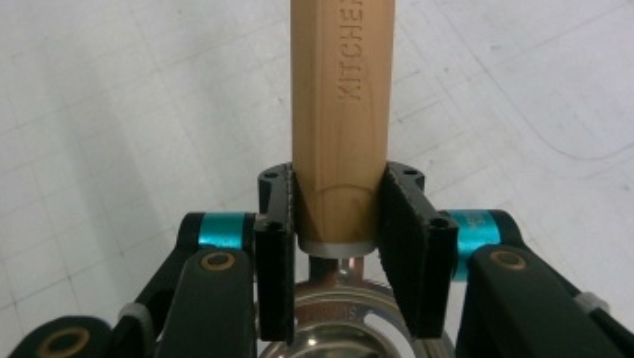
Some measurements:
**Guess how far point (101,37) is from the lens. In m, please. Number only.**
0.202

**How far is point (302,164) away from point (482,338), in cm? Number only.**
4.5

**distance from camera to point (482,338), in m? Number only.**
0.064

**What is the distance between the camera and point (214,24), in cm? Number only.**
20.9

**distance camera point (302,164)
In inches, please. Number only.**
3.3

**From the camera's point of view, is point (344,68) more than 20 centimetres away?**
No

